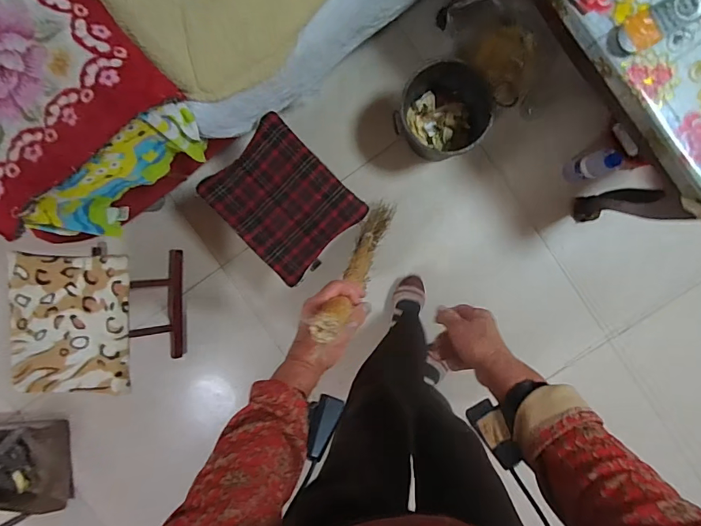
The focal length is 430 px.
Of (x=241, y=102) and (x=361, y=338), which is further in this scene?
(x=361, y=338)

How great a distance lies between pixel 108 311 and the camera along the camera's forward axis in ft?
3.413

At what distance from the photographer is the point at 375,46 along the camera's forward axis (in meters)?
1.152

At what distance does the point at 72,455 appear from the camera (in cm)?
146.7

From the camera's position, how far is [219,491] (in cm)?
39.3

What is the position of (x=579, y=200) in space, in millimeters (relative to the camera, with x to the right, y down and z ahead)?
(623, -170, 1138)

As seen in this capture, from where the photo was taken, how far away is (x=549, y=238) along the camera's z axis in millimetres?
1202

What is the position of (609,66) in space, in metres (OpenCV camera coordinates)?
(0.416, -0.316, 0.672)

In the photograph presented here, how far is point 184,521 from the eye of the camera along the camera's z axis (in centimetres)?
36.3

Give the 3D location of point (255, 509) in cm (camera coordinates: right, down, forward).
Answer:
(-8.4, 21.9, 38.7)

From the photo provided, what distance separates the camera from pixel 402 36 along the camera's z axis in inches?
45.24

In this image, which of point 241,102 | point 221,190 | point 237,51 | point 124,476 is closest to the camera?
point 237,51

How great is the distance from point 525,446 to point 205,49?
831 millimetres

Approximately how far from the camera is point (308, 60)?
3.135 feet

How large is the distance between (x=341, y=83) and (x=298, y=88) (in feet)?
0.697

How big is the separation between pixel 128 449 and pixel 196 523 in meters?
1.426

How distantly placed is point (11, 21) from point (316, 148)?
2.237 ft

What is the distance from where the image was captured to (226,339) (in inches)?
54.94

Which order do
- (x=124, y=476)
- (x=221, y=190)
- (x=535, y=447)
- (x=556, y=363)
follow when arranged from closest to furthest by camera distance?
(x=535, y=447) → (x=221, y=190) → (x=556, y=363) → (x=124, y=476)

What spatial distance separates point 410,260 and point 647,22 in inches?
28.43

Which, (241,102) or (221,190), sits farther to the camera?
(221,190)

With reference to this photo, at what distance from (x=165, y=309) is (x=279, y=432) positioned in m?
1.017

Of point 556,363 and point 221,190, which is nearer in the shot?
point 221,190
